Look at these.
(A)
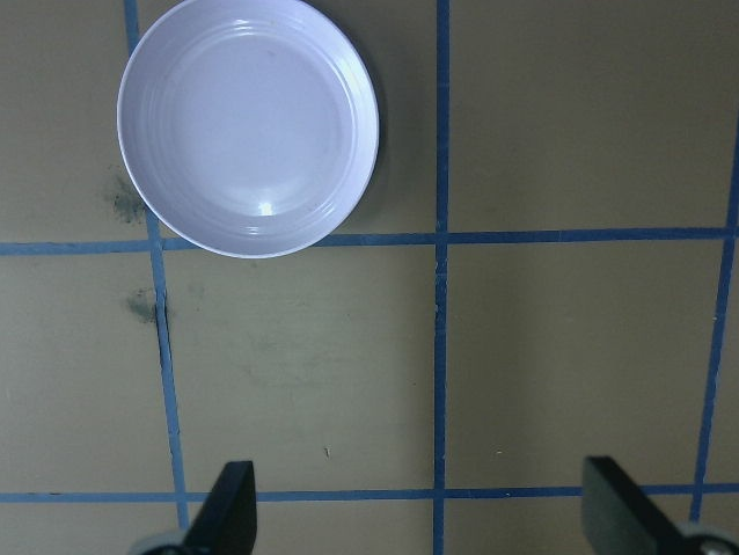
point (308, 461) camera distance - 48.9 cm
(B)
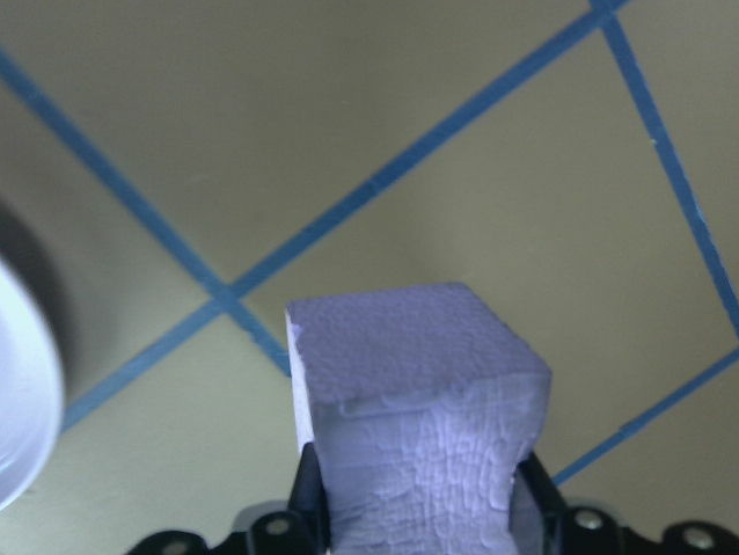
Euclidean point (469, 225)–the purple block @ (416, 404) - 18.3 cm
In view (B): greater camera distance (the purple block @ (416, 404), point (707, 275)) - Point (707, 275)
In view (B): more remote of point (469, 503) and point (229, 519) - Point (229, 519)
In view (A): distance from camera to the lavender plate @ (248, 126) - 42.4 cm
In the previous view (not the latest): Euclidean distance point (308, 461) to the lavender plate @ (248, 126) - 29.7 cm
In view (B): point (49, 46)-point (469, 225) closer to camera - Point (49, 46)
